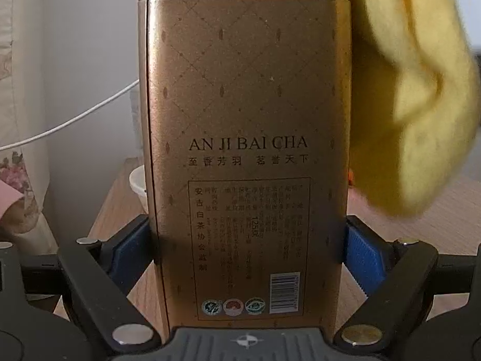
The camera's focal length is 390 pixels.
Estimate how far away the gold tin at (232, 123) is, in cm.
11.4
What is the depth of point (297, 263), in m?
0.12
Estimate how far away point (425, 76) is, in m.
0.12
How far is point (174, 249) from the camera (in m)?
0.11
